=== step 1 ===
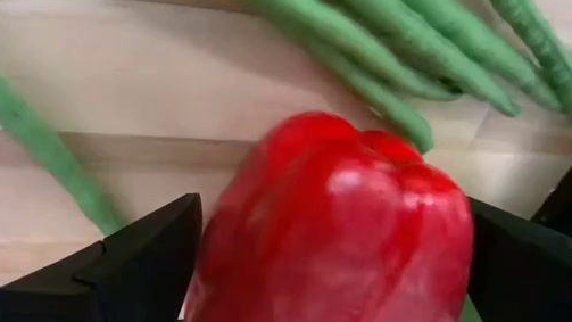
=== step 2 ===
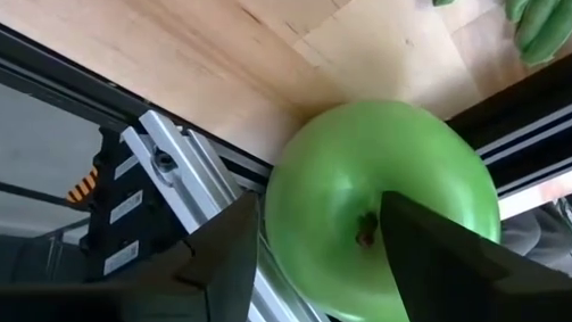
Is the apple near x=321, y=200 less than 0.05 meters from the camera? no
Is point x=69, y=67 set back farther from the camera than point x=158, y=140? no
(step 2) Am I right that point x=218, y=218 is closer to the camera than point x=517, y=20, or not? yes
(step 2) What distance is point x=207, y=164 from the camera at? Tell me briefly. 0.151 meters or so.
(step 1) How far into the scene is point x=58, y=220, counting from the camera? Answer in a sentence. It's about 0.115 meters away.
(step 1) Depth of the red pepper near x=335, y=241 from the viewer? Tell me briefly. Maybe 0.074 meters.
